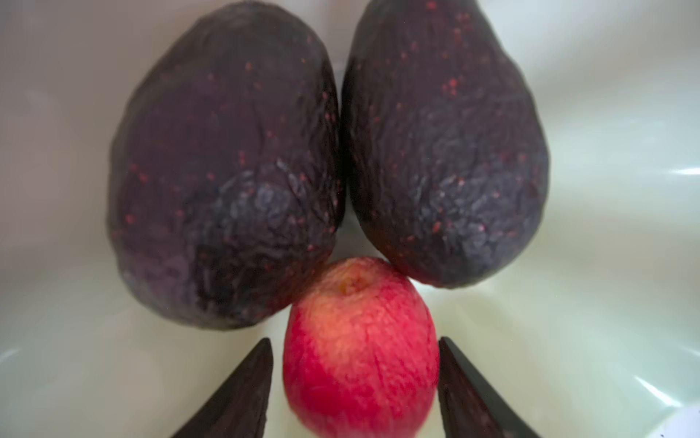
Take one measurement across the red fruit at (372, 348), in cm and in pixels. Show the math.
Physical size ≈ 4.8 cm
Endpoints: (284, 348), (438, 348)
Size in the image = 438 - 284 = 154 px
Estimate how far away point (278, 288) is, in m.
0.063
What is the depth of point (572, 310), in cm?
9.4
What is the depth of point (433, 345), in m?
0.078
